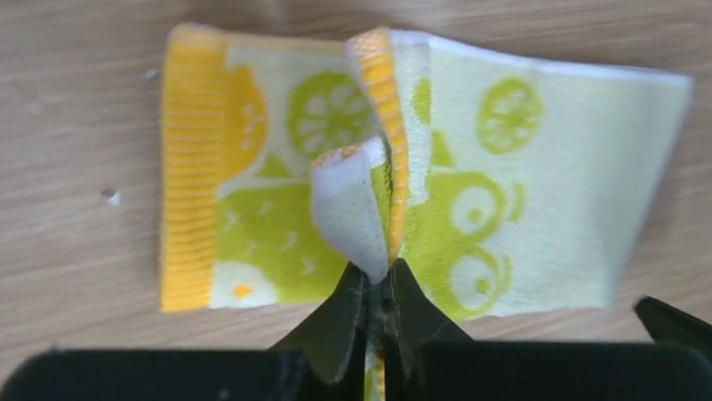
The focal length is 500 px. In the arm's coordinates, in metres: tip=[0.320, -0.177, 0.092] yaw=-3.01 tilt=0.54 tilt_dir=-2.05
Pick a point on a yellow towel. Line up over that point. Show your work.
Yellow towel: at (541, 185)
Where the gripper would land: (320, 166)
Offset right in the picture: about 0.106 m
Offset up in the picture: about -0.017 m
Picture right, in the arm's axes = (cos(yaw), sin(yaw)) = (cos(-3.01), sin(-3.01)) = (-0.991, -0.131)
Picture up, in the arm's axes = (-sin(yaw), cos(yaw)) = (0.131, -0.991)
Move = offset right * picture right + offset up * picture up = 0.106 * (-0.991, -0.131) + (-0.017) * (0.131, -0.991) = (-0.107, 0.003) m
Target = tip + move = (0.320, -0.177) + (-0.107, 0.003) = (0.213, -0.174) m
Length of the move = sqrt((-0.107)^2 + 0.003^2) = 0.107 m
Lined up before the move (within 0.02 m)? 0.107 >= 0.02, so no
